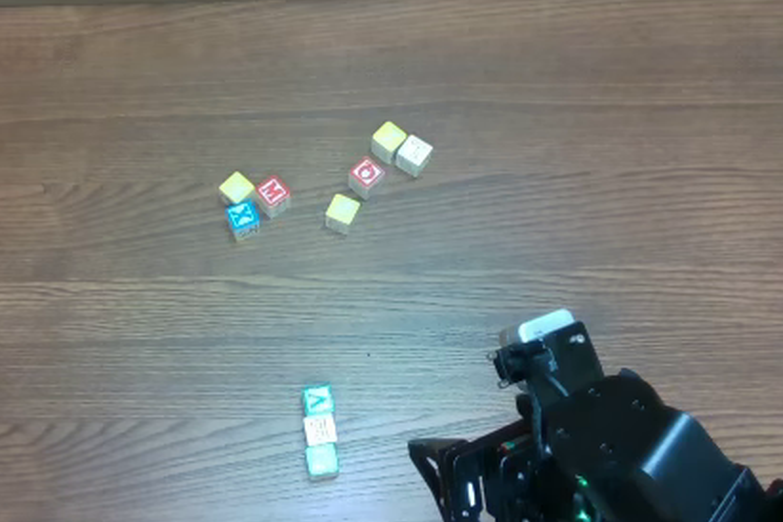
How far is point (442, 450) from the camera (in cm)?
53.1
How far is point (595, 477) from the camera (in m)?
0.41
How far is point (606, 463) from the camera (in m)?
0.40
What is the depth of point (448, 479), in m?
0.52
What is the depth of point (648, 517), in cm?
41.9
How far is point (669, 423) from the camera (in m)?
0.39
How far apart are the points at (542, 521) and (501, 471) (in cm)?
5.1
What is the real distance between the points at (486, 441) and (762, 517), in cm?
15.3
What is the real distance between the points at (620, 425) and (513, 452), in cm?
10.9
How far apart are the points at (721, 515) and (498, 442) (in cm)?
13.9
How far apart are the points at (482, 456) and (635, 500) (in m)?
0.12
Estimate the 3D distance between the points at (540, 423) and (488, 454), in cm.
4.3
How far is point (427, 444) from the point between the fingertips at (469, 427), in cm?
6.4
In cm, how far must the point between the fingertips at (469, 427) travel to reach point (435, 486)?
6.6
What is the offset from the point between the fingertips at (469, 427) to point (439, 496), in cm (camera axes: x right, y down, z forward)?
-3.1, 3.7, -5.4
